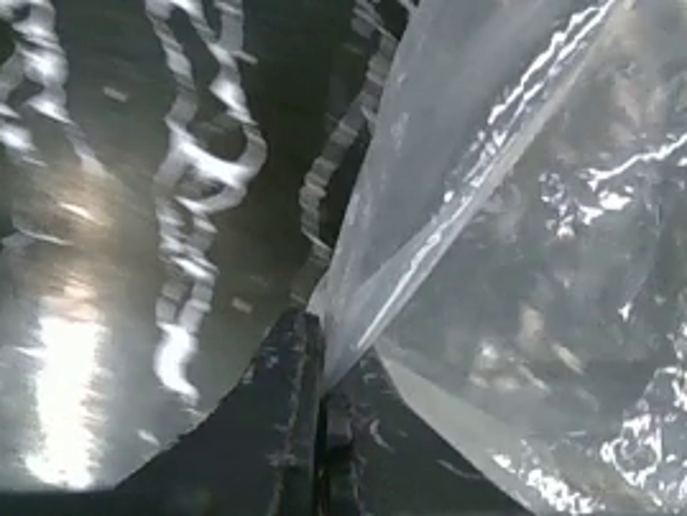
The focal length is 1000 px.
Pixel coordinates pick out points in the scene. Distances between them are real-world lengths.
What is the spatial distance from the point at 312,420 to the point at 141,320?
179 mm

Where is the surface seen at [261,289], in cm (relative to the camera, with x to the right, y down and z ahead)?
(-2.4, 0.9, 29.4)

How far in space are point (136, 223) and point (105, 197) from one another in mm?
11

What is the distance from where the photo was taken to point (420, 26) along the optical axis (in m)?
0.299

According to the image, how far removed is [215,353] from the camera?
0.290 m

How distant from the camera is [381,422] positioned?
0.106 metres

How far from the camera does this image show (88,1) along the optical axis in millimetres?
263

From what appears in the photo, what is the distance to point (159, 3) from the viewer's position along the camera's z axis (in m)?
0.272

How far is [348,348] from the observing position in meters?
0.137

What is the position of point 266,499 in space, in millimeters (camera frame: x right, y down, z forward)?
(-6, 20, 85)

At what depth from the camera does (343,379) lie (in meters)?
0.123

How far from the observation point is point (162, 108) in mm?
275

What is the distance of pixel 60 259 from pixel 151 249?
25 millimetres

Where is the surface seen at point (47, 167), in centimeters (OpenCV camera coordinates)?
(-7.9, -2.4, 26.4)

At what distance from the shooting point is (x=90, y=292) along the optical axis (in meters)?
0.272
